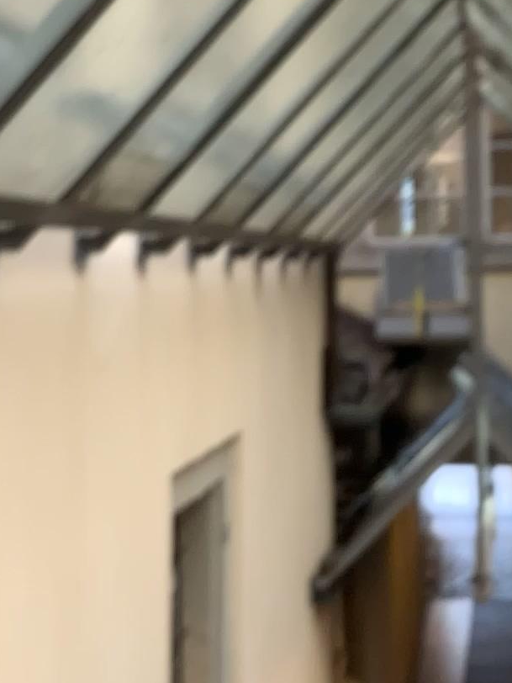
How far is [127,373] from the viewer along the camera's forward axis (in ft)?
12.8

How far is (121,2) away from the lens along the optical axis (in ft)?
7.57

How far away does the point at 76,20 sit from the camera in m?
2.17

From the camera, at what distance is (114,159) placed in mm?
2894

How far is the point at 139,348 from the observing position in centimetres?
402

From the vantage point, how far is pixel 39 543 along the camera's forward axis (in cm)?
317

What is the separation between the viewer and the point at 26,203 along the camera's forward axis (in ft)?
8.74

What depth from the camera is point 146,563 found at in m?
4.10
